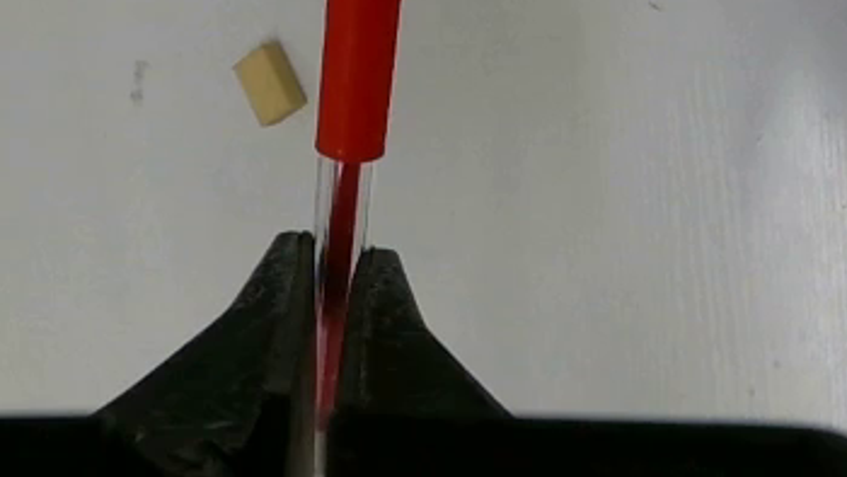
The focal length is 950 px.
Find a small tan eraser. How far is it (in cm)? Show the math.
Location: (267, 76)
Edge pixels: (253, 51), (286, 116)
Span in the image = √((286 − 253)² + (116 − 51)²) = 73 px
Real span ≈ 3.3 cm
Depth = focal length × real span ÷ span in the image = 950 × 3.3 ÷ 73 = 42.9 cm
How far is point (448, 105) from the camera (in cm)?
39.3
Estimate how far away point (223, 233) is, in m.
0.481
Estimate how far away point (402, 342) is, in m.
0.099
